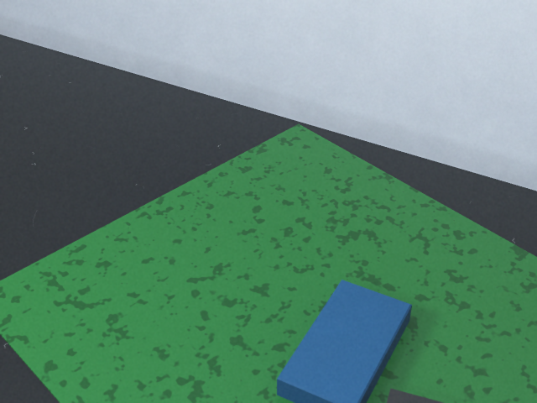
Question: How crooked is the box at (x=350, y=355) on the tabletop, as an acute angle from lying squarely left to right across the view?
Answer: Approximately 62°.

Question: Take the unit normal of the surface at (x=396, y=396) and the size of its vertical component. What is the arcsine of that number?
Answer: Approximately 90°.

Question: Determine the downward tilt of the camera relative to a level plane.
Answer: Approximately 38°.

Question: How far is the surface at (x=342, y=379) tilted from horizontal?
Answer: Approximately 0°.

